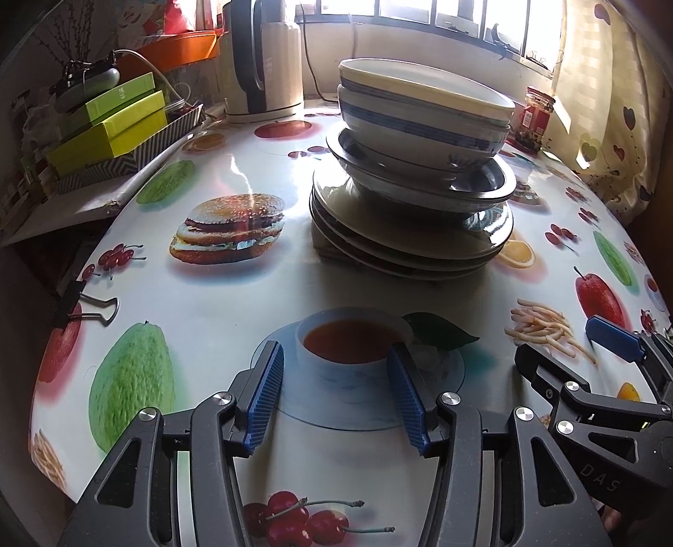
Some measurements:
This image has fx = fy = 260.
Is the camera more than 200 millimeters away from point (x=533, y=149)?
Yes
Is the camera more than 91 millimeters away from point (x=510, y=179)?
Yes
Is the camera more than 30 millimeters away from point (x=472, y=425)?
Yes
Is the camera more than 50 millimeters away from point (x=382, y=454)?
Yes
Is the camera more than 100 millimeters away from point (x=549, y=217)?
Yes
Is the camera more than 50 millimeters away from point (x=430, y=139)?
Yes
